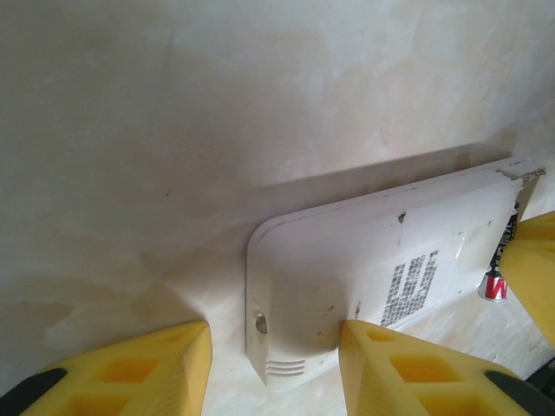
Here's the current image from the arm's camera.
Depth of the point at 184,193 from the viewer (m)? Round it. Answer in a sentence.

The point at 184,193 has a depth from the camera of 0.07 m.

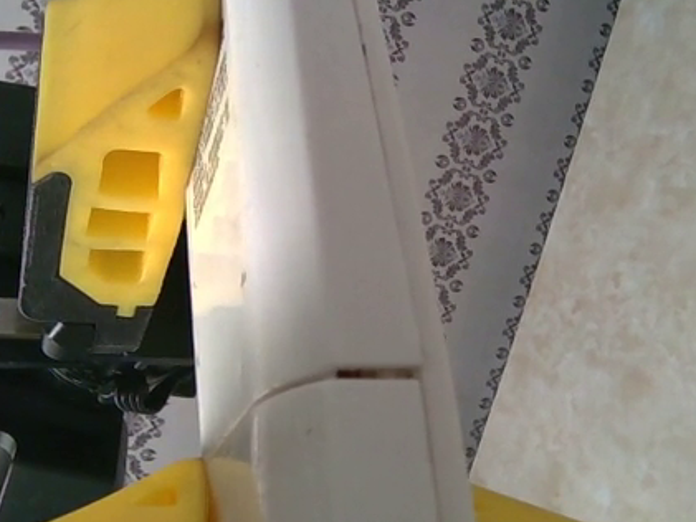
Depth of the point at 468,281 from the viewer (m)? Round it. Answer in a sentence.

The point at 468,281 has a depth from the camera of 0.70 m.

